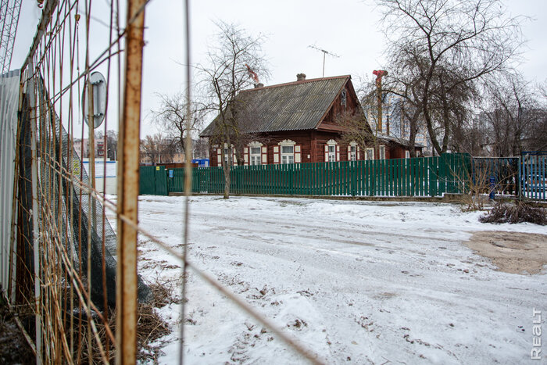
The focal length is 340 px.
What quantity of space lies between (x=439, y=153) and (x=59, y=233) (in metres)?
14.2

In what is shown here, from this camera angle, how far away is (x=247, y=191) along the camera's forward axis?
17797mm

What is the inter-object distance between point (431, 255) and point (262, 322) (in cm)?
542

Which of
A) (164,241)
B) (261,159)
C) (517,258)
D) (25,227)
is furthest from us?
(261,159)

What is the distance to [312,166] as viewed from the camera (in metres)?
15.4

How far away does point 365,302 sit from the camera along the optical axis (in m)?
3.65

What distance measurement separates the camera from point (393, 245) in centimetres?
618

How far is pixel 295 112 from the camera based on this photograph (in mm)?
24469

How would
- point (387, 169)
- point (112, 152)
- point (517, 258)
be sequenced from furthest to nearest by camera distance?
point (112, 152), point (387, 169), point (517, 258)

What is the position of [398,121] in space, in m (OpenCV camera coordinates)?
(6.24, -3.05, 17.19)

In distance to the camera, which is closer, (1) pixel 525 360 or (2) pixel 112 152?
(1) pixel 525 360

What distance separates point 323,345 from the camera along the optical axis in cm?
281

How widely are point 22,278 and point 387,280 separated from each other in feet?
13.0

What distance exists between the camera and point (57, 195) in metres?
2.84

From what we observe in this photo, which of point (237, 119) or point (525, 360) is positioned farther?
point (237, 119)

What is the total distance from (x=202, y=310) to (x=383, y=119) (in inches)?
799

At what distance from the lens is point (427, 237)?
6781 mm

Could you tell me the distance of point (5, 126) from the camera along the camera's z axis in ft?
10.3

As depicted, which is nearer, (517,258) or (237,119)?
(517,258)

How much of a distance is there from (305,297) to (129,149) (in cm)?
316

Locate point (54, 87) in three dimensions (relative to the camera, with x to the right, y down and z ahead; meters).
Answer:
(-1.43, -0.62, 2.24)

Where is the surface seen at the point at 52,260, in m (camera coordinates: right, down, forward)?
(-1.47, 0.52, 2.28)

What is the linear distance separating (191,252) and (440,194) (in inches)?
382
